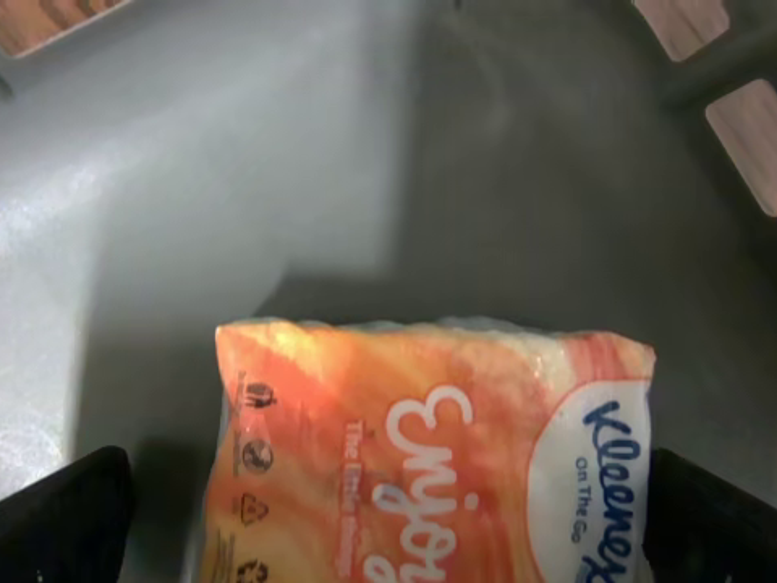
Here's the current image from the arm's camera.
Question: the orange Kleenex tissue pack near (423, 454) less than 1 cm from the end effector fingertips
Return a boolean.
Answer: false

